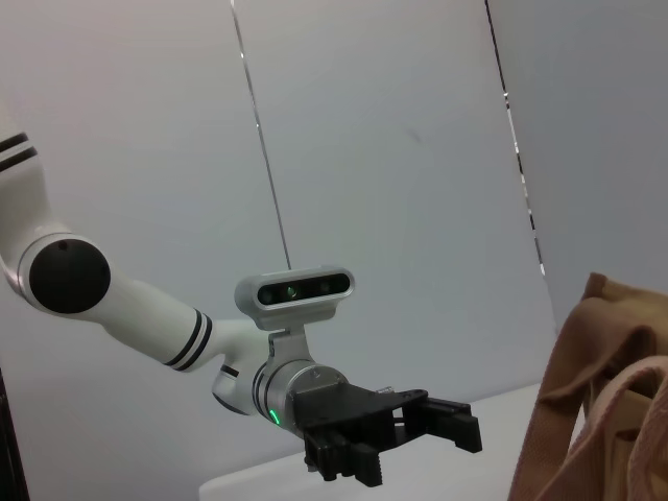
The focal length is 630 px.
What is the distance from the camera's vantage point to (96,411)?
880mm

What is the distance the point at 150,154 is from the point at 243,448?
1.445 feet

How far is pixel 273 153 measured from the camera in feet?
3.03

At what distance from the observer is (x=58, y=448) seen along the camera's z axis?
87.1cm

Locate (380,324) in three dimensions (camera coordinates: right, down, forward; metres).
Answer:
(0.060, 0.110, 0.958)

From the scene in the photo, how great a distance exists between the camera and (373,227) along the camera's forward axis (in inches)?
37.62

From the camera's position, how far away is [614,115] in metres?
0.80

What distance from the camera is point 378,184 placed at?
0.96 meters

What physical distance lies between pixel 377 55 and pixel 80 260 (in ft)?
1.96

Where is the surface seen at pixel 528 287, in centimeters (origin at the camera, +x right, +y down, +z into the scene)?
(29.7, 5.6, 100.6)

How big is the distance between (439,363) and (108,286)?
59.0 centimetres

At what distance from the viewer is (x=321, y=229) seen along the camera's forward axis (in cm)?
94.0

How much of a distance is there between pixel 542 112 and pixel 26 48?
0.72 meters

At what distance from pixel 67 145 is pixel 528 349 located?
74.7cm

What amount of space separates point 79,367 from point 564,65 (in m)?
0.78

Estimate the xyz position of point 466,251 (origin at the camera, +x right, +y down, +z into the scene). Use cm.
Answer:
(19.5, -0.2, 98.5)

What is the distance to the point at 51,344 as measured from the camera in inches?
34.16

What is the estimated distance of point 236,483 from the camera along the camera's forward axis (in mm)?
870
